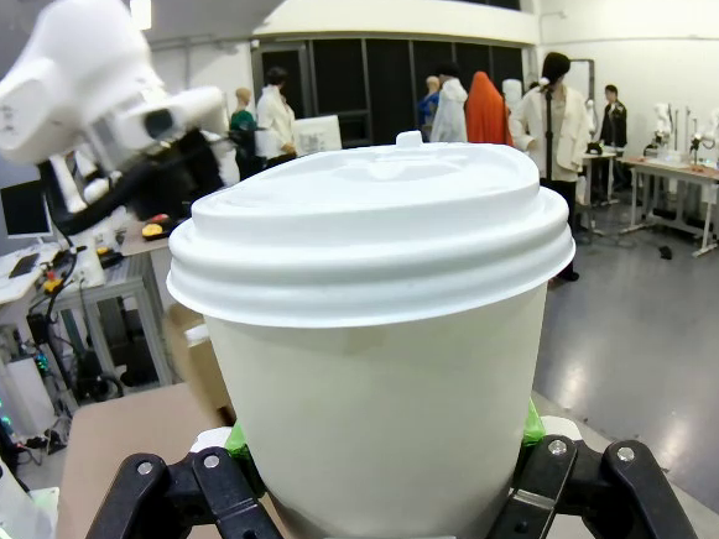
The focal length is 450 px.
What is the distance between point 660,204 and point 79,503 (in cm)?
592.0

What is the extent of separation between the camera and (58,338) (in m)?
1.975

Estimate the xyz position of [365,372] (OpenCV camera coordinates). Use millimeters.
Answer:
(1, 16, 68)

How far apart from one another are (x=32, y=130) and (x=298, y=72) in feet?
20.116

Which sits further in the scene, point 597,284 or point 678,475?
point 597,284

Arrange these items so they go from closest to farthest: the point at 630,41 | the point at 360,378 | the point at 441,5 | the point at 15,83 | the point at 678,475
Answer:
the point at 360,378 → the point at 15,83 → the point at 678,475 → the point at 630,41 → the point at 441,5

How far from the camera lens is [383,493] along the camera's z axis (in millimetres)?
79

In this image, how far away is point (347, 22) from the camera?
18.793 feet

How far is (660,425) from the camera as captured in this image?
5.581 ft

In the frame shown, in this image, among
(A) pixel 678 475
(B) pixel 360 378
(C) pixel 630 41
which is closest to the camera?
(B) pixel 360 378

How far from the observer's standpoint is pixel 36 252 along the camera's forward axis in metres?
2.294

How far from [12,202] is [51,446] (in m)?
1.565

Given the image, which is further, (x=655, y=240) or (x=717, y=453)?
(x=655, y=240)

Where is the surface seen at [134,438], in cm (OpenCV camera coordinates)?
(-39.5, 29.4, 68.4)

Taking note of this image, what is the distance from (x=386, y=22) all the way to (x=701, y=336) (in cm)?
570.0

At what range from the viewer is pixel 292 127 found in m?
4.084

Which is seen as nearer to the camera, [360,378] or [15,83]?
[360,378]

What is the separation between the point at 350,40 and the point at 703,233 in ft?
17.038

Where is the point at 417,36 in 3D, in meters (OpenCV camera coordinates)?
(0.861, -3.517, 6.151)

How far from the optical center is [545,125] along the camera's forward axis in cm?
268.6

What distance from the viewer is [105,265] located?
83.18 inches

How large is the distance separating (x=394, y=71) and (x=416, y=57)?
17.32 inches

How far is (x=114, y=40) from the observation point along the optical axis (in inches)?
12.06
